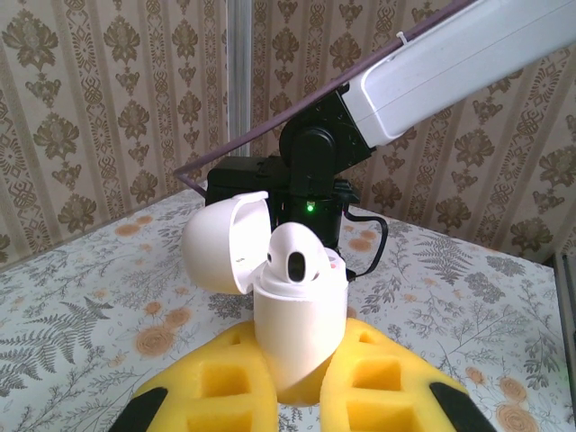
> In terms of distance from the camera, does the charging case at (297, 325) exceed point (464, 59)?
nope
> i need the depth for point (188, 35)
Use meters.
0.700 m
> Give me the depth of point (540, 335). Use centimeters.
46.0 cm
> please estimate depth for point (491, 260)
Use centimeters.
60.6 cm
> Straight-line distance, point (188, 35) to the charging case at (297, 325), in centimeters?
76.8 cm
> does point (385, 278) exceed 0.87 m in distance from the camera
nope
